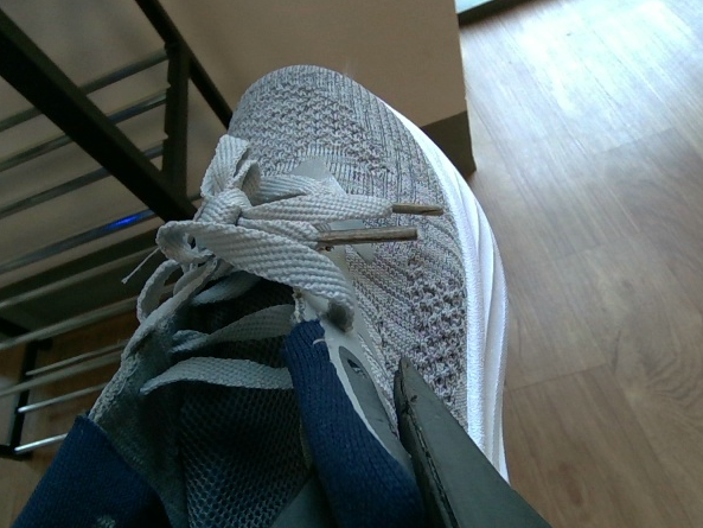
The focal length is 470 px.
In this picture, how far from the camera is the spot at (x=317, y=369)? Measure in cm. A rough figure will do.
Roughly 8 centimeters

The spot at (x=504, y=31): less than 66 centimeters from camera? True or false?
False

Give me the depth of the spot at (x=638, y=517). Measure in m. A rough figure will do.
Roughly 0.46 meters

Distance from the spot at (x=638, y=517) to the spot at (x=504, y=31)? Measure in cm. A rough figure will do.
Roughly 76 centimeters

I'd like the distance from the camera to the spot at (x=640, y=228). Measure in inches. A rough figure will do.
Roughly 23 inches

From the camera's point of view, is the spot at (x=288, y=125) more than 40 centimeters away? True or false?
False

